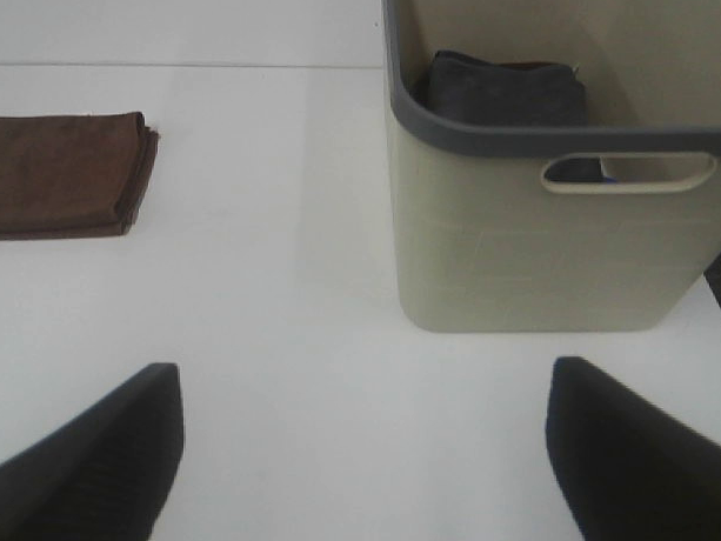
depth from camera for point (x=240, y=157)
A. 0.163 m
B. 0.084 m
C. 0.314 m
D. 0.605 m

D

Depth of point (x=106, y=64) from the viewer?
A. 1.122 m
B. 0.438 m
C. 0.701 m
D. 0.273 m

C

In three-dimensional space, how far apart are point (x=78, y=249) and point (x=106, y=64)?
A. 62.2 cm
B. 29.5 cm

B

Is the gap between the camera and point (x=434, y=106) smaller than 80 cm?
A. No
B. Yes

B

